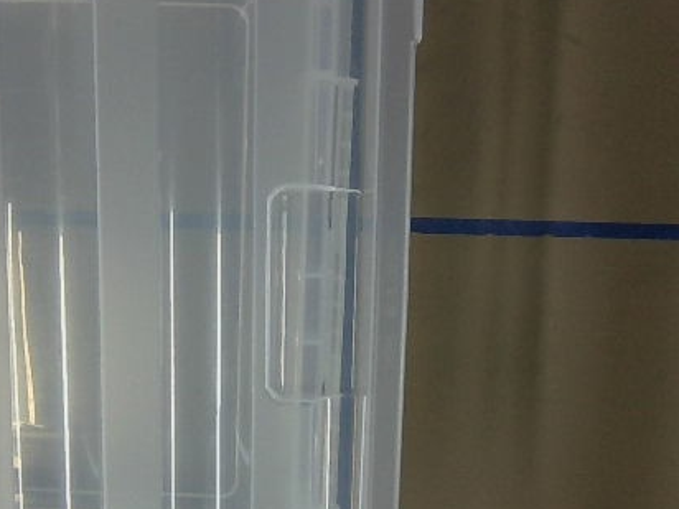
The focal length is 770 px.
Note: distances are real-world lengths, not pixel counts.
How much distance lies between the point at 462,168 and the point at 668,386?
193 mm

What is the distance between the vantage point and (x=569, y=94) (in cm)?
47.8

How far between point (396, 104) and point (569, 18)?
0.24m

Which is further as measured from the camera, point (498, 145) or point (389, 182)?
point (498, 145)

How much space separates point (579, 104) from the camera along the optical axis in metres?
0.48

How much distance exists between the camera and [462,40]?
1.542ft

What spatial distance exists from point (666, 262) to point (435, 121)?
0.556 ft

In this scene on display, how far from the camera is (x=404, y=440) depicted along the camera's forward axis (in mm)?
494

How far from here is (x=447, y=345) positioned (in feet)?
1.60

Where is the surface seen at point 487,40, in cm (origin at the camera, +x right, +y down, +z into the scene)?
(8.7, -12.7, 47.1)

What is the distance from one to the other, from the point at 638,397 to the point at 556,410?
0.174ft

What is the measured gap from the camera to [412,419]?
0.49 meters

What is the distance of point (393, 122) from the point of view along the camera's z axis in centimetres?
28.5

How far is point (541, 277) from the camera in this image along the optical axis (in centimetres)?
48.8

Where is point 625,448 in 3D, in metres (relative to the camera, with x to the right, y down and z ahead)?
(0.184, 0.126, 0.503)

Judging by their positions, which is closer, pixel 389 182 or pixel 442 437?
pixel 389 182

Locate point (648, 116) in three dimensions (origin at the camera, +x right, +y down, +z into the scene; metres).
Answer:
(0.186, -0.083, 0.482)

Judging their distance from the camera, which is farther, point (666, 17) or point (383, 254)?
point (666, 17)

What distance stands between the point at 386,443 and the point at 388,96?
0.14 m

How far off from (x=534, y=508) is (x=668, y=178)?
225mm

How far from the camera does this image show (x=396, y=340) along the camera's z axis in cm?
29.8
